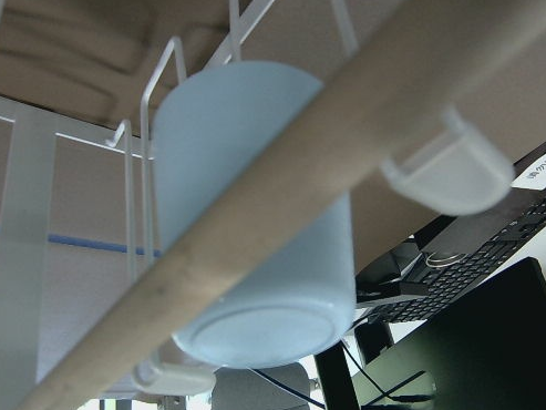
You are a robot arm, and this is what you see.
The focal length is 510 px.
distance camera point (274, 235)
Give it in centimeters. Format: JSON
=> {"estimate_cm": 8}
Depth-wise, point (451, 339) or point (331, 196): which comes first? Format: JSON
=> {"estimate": "point (331, 196)"}
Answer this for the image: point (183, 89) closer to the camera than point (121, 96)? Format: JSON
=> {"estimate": true}
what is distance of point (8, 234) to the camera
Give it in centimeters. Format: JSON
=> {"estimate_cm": 22}
